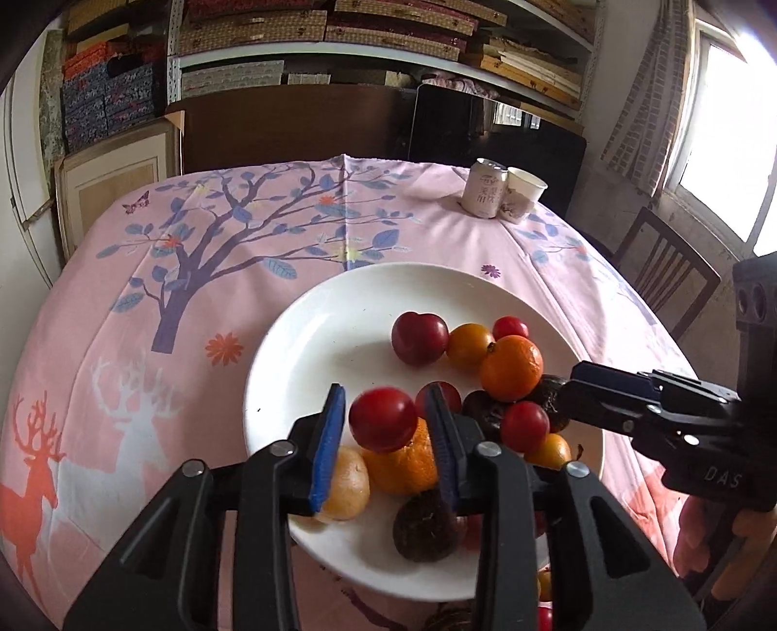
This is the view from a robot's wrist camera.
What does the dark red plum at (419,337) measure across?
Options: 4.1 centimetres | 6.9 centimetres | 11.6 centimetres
4.1 centimetres

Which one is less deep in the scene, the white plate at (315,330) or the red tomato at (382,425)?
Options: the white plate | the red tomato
the red tomato

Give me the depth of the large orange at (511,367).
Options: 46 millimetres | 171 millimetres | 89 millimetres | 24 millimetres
171 millimetres

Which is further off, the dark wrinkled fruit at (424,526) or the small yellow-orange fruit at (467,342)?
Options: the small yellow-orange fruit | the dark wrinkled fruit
the small yellow-orange fruit

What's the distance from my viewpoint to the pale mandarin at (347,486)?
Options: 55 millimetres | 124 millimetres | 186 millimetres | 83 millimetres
124 millimetres

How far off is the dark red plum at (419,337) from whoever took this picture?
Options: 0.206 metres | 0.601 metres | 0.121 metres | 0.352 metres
0.206 metres

